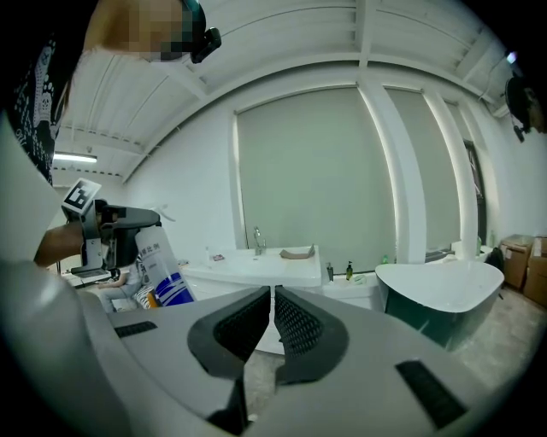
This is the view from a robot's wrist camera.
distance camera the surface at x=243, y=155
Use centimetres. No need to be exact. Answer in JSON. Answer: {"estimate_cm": 141}
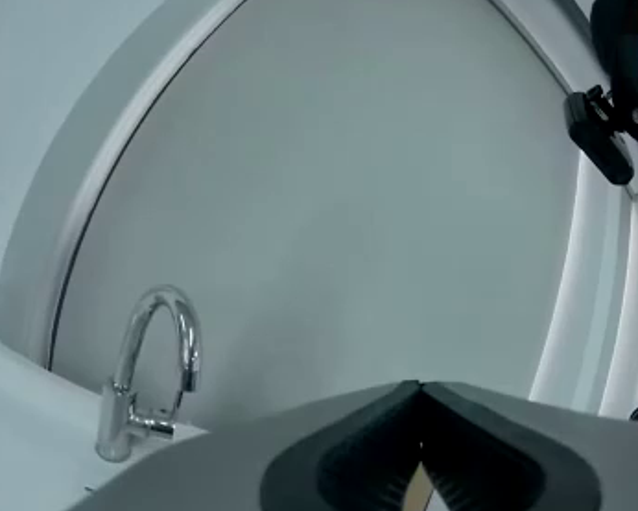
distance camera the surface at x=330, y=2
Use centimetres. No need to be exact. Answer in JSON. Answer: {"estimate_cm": 66}
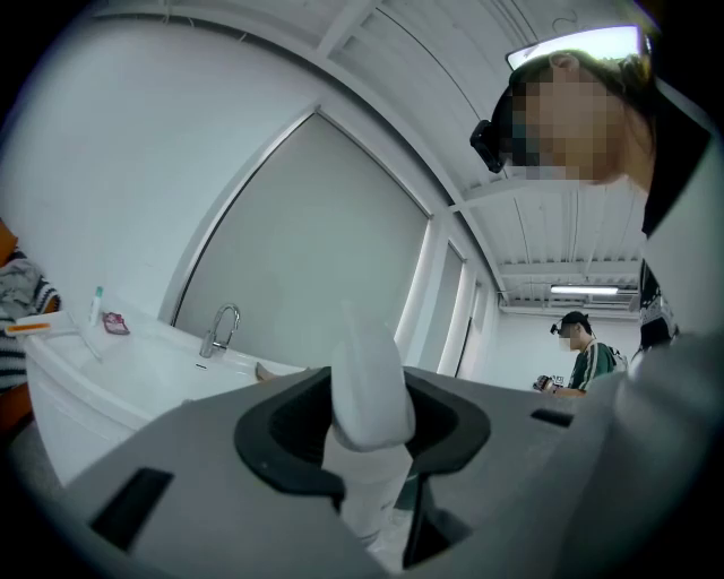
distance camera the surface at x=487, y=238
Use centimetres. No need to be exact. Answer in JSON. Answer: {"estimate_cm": 221}
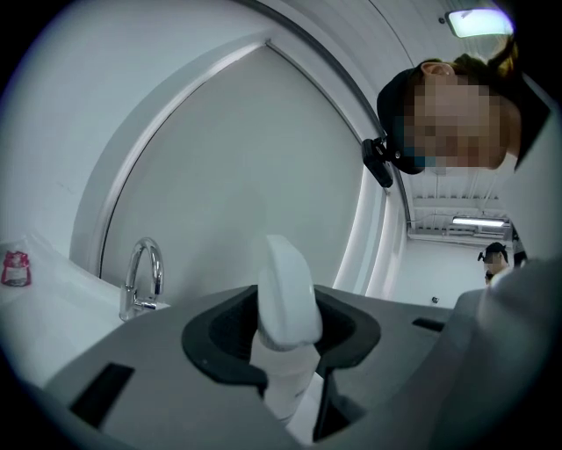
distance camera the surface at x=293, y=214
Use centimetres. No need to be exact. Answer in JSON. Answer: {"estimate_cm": 80}
